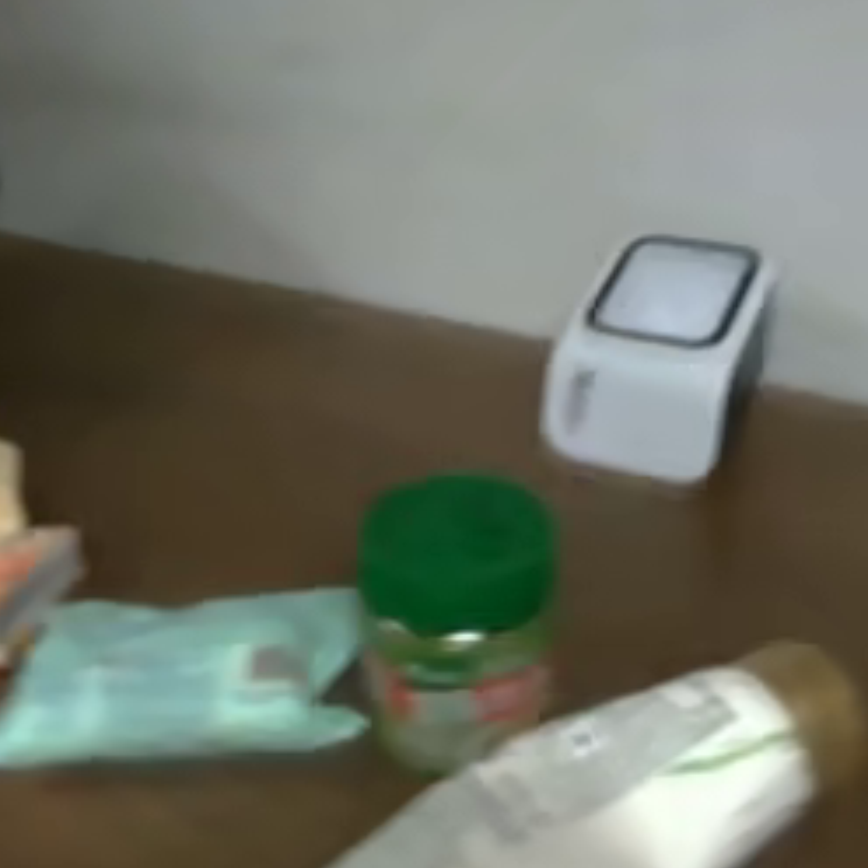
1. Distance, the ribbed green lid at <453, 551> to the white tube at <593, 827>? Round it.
around 9 centimetres
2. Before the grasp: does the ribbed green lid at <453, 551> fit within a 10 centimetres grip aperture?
yes
